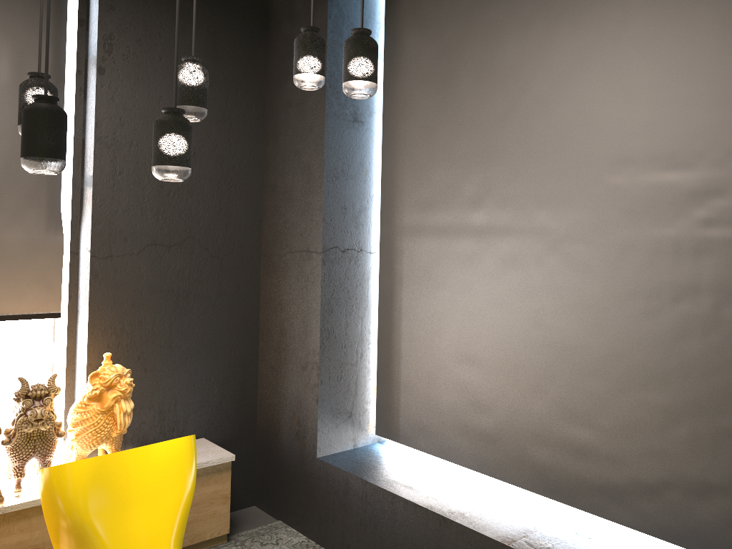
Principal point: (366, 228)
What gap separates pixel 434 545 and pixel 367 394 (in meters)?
1.12

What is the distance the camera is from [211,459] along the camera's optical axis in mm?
3573

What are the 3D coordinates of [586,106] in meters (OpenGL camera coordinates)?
(1.03, 0.57, -2.94)

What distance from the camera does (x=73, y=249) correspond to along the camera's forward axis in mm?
3697

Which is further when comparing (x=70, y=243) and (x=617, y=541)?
(x=70, y=243)

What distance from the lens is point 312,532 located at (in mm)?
3731

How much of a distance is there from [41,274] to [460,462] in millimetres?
2566

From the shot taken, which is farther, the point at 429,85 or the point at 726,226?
the point at 429,85

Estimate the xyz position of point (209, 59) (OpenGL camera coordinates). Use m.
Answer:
(-1.00, 1.08, -4.03)

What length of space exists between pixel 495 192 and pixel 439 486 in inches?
61.9

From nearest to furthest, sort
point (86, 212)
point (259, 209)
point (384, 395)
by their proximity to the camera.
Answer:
point (86, 212), point (384, 395), point (259, 209)

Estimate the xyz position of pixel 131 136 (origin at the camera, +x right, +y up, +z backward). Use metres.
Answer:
(-1.37, 0.54, -3.70)

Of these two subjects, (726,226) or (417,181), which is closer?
(726,226)

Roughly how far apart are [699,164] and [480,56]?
4.35 feet

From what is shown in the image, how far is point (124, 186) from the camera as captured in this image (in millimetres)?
3672

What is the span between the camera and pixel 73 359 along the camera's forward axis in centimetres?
369

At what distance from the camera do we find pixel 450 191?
3567 millimetres

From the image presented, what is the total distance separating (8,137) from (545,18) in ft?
9.61

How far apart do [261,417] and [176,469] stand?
4.82ft

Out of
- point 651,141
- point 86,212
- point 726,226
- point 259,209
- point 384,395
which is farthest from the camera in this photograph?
point 259,209

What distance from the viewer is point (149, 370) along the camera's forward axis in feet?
12.4

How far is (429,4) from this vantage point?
147 inches

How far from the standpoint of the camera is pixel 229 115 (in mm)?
4118
